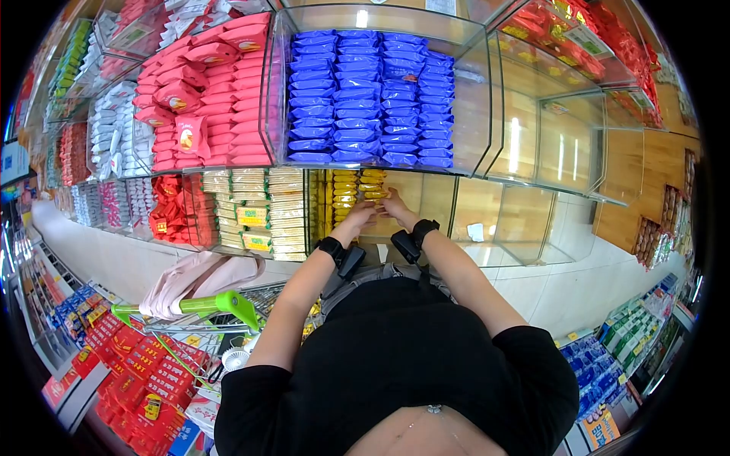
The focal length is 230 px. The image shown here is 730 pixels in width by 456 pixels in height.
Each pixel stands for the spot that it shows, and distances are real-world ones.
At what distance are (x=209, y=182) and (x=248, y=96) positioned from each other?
0.292 meters

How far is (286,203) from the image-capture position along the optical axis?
0.507 metres

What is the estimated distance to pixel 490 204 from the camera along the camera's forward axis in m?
0.674

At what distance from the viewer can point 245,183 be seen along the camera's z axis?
19.22 inches

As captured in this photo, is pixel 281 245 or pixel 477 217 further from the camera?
pixel 477 217

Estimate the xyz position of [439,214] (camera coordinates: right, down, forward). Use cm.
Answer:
(25.7, -0.6, 66.8)

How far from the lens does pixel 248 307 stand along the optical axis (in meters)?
0.345

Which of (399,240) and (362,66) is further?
(399,240)

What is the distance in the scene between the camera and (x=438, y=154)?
1.303 ft

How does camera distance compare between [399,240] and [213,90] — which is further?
[399,240]

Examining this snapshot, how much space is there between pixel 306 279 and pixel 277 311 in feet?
0.252

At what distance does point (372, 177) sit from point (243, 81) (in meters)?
0.413

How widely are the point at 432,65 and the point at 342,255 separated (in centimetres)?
40.9

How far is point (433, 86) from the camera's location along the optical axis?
36.0 centimetres

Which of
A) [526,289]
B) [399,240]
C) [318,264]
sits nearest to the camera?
[318,264]

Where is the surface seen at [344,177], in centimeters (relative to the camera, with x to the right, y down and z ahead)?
(-2.4, -10.5, 62.4)

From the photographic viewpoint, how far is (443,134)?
0.388 meters

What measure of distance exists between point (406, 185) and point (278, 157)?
43.4 cm

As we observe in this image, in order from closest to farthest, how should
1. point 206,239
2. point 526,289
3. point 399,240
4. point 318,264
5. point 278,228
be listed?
1. point 318,264
2. point 399,240
3. point 278,228
4. point 206,239
5. point 526,289

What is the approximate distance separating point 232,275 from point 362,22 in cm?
317.7

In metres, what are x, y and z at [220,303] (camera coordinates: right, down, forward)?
(-0.210, 0.136, 0.307)

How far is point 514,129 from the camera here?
7.879ft

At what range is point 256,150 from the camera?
33.1cm
